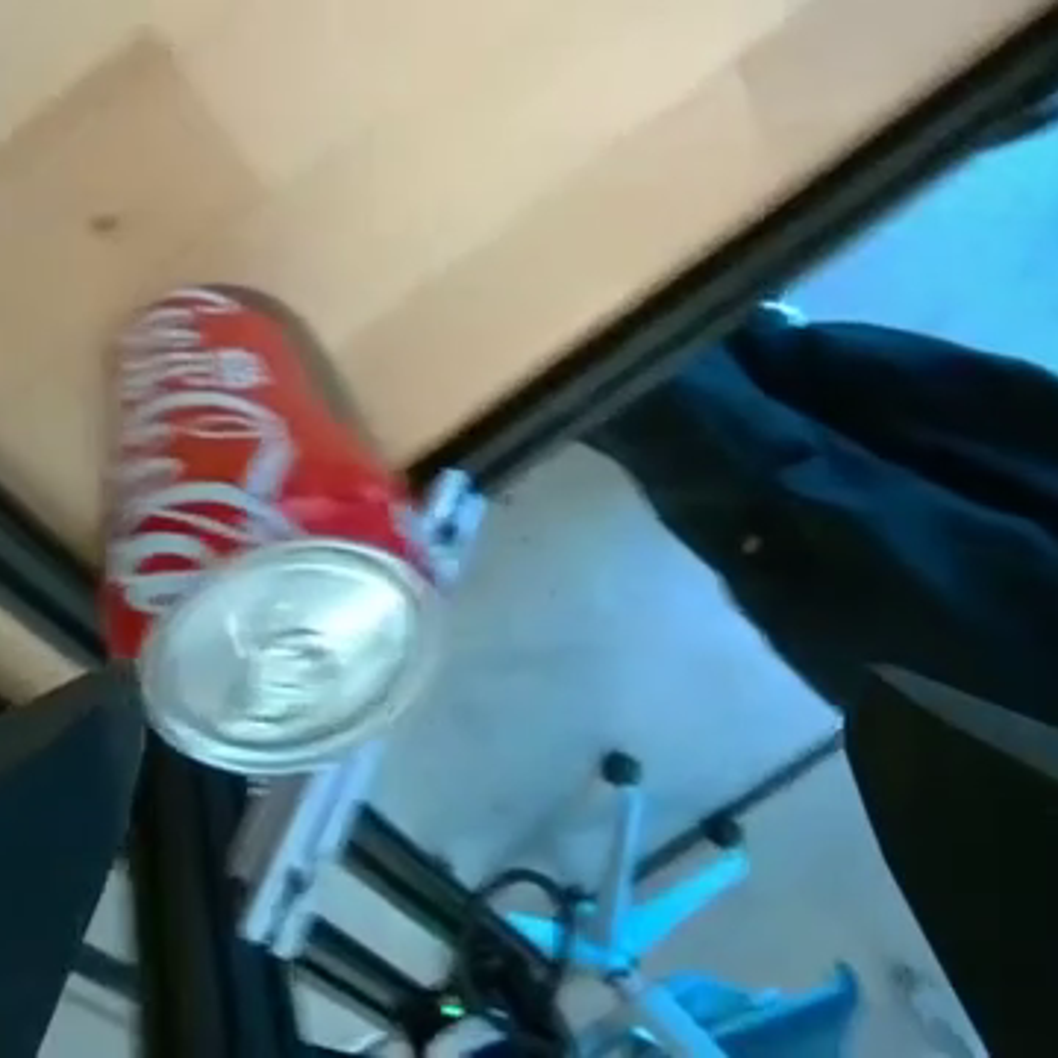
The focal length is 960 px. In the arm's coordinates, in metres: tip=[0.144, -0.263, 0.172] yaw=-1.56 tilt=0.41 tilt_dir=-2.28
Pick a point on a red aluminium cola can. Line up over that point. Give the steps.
Red aluminium cola can: pixel (242, 559)
Where the gripper would land: (216, 226)
Error right in the image ≈ -0.019 m (measured in the arm's xy plane; from this camera angle, the point appears right of the landing spot)
Error up in the image ≈ -0.017 m
Image right, in the arm's axes = (cos(yaw), sin(yaw)) = (cos(-1.56), sin(-1.56)) = (0.011, -1.000)
Image up, in the arm's axes = (-sin(yaw), cos(yaw)) = (1.000, 0.011)
Move = error right * image right + error up * image up = -0.019 * (0.011, -1.000) + (-0.017) * (1.000, 0.011) = (-0.017, 0.019) m
Goal = tip + move = (0.144, -0.263) + (-0.017, 0.019) = (0.127, -0.244) m
Distance to move = sqrt((-0.017)^2 + 0.019^2) = 0.025 m
Lined up to begin with (within 0.02 m)? 0.025 >= 0.02, so no
